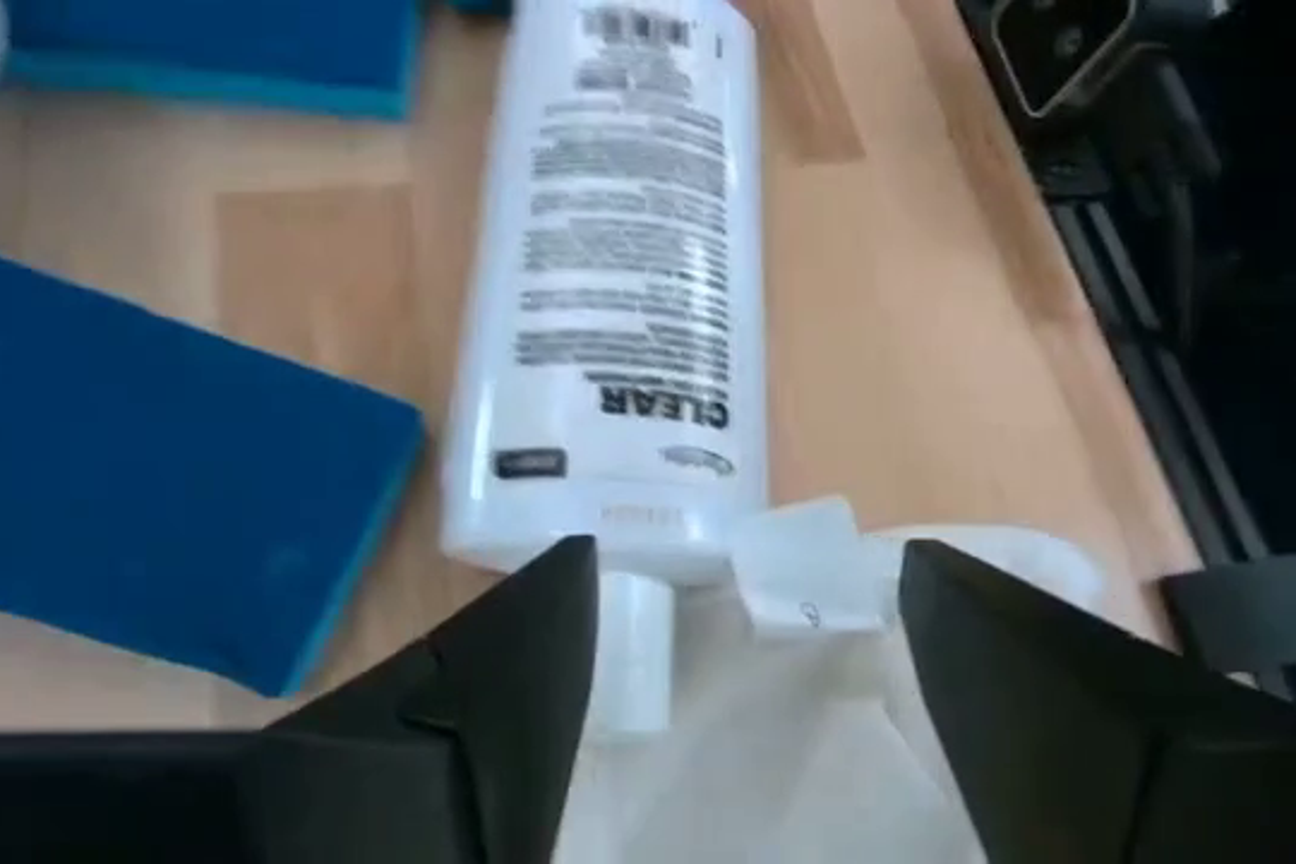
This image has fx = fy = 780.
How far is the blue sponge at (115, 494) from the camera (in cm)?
15.4
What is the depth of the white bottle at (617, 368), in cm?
16.7
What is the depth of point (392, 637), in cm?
15.9
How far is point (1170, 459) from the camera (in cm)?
21.4
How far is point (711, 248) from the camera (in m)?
0.175
